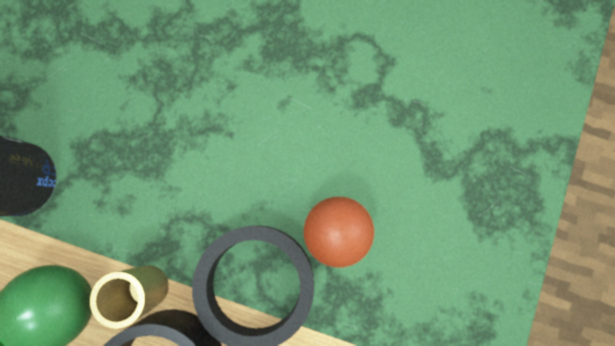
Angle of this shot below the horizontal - 84°
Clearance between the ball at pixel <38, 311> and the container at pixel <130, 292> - 0.6 inches
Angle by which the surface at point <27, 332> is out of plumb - 68°
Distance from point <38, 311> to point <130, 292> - 2.8 inches
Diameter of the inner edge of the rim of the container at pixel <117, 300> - 1.2 inches
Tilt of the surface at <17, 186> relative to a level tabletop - 90°
